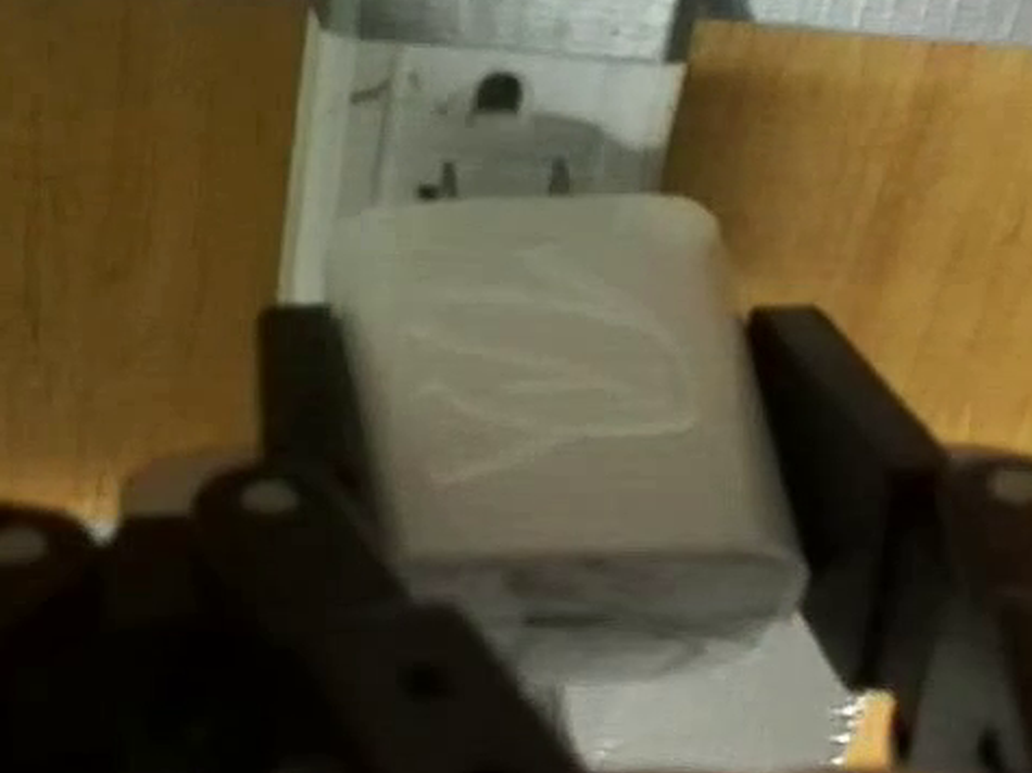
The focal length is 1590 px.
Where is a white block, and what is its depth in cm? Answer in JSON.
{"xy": [550, 370], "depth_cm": 15.7}
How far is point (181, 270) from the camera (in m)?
0.226
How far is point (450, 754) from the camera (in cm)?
8.4
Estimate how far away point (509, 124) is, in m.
0.189
